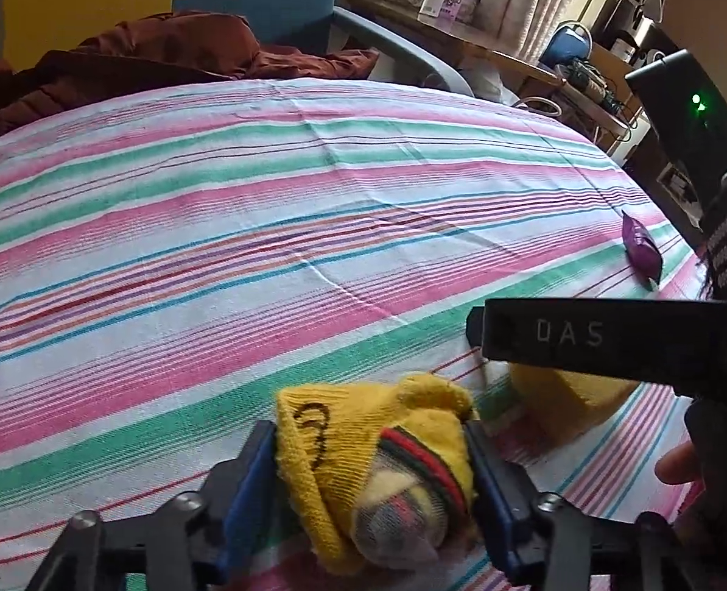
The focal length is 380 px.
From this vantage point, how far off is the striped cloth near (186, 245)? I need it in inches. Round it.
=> About 7 inches from the camera.
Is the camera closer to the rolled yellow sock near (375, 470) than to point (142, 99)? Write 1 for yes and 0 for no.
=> 1
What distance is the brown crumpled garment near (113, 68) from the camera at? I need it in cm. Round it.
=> 28 centimeters or so.
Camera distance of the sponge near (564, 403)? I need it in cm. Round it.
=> Looks like 14 centimeters.
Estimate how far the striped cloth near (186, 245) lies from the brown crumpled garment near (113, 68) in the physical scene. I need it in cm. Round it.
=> It comes to 31 centimeters.
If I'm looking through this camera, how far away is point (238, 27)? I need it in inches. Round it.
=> Close to 14 inches.
